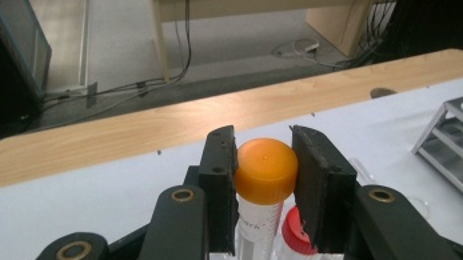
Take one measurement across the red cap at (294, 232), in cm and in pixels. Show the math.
Real size ≈ 1.7 cm
Edge pixels: (287, 216), (304, 253)
Apparent size = √((304 − 287)² + (253 − 216)²) = 41 px
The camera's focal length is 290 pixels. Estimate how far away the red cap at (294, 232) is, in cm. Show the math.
Distance = focal length × real size / apparent size = 290 × 1.7 / 41 = 12.0 cm
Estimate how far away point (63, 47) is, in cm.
187.6
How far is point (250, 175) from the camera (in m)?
0.096
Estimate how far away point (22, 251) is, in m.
0.243
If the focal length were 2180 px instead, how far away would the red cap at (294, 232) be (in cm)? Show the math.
Distance = focal length × real size / apparent size = 2180 × 1.7 / 41 = 90.4 cm
